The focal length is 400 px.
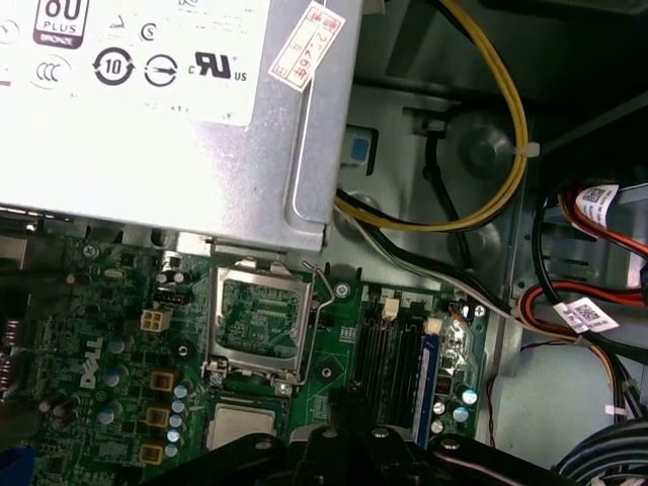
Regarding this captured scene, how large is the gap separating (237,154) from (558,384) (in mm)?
234

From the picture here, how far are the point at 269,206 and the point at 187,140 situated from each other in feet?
0.060

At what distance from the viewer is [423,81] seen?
0.213 metres

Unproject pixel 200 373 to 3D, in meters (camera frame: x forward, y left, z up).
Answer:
(0.207, 0.064, -0.065)

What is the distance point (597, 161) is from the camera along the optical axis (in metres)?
0.172

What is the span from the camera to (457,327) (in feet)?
0.691

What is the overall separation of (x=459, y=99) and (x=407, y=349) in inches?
5.54

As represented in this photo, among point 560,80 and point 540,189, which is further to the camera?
point 540,189

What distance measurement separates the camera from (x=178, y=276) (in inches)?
7.95

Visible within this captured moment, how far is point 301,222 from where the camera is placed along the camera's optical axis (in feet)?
0.227

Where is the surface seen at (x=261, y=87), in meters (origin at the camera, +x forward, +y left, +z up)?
(0.070, 0.011, 0.028)

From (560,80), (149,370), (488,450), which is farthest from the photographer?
(149,370)

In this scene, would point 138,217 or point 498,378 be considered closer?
point 138,217

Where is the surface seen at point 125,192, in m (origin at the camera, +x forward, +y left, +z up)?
(0.069, 0.035, 0.010)

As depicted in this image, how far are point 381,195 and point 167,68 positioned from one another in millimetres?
165

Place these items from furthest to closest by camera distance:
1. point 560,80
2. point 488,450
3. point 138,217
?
point 560,80, point 488,450, point 138,217

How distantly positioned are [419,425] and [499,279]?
0.091 metres

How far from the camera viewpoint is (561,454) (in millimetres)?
224

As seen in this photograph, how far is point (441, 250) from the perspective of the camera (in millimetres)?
222

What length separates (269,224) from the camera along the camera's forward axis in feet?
0.226

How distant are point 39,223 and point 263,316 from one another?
13.0cm

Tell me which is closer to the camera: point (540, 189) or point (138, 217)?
point (138, 217)

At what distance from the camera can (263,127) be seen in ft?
0.228
